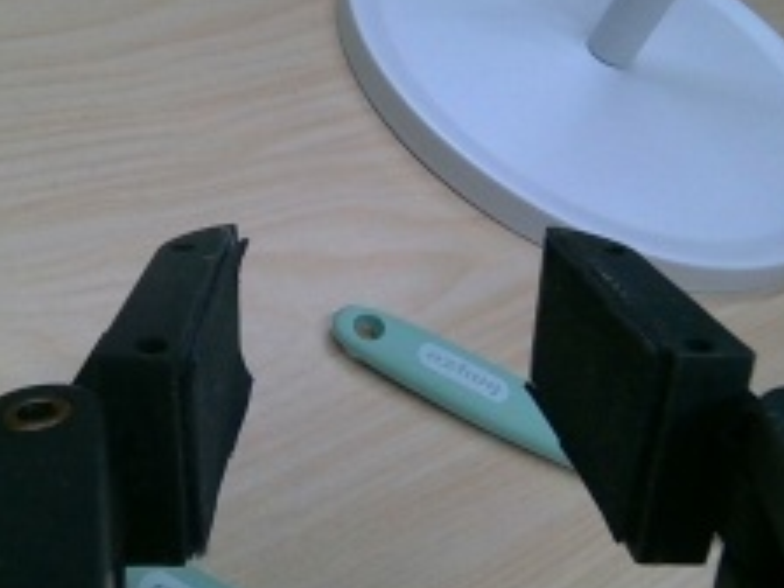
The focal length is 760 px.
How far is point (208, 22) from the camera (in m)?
0.255
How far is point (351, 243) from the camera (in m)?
0.215
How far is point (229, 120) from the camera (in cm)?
23.1
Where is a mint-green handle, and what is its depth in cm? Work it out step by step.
Position in the image: (418, 358)
Opposite edges: (442, 409), (468, 355)
Size in the image = sqrt((468 - 442)**2 + (409 - 355)**2) = 60 px
Physical size ~ 1.5 cm
Distance from the camera = focal length * physical size / size in the image = 760 * 1.5 / 60 = 19.0 cm
